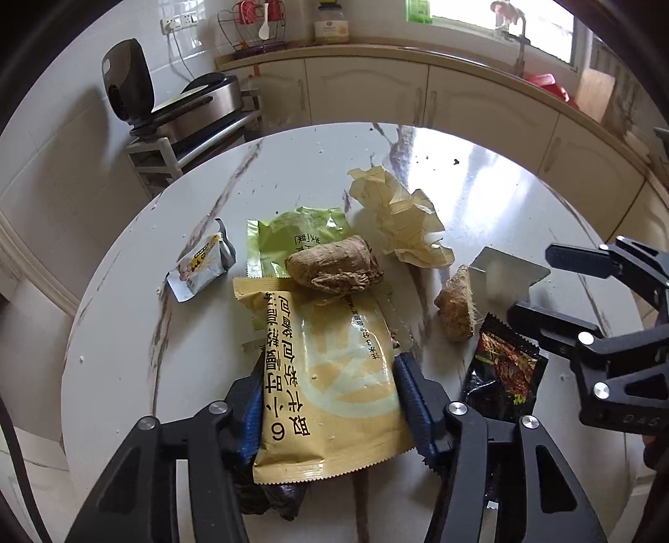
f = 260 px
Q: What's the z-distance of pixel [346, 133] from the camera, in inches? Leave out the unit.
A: 11.1
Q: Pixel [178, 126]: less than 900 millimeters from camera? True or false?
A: True
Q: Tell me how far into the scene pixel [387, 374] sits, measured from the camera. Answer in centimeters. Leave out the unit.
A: 10.2
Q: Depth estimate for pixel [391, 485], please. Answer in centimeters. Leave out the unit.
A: 9.3
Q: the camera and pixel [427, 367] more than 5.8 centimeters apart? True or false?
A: True
